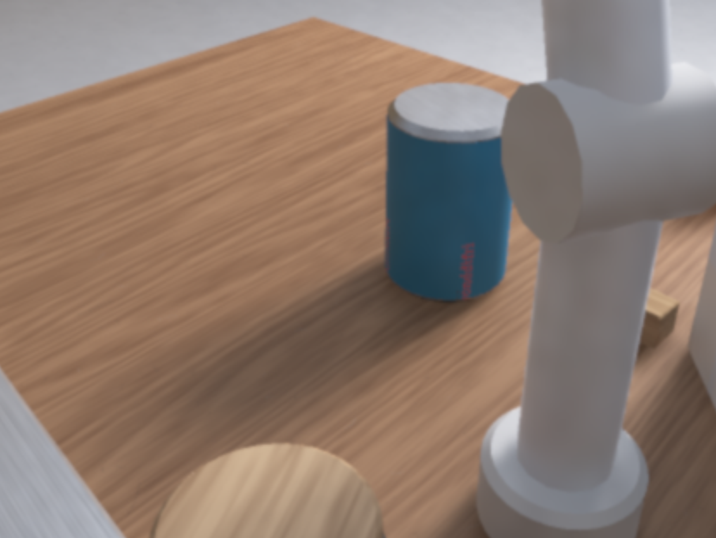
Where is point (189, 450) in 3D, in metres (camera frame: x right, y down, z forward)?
(-0.077, 0.082, 0.409)

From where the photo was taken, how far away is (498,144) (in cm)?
44.5

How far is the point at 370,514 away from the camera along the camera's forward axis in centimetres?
25.7

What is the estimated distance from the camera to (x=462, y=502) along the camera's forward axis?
1.249 ft

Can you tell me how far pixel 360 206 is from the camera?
59.1 cm

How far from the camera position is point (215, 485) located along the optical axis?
0.268 meters

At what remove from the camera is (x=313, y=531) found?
0.830 feet

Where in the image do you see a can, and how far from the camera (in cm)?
[447,192], 45.4 cm

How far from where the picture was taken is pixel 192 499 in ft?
0.865

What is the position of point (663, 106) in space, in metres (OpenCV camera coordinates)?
(0.094, -0.050, 0.254)

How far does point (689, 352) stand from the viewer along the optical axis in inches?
18.13
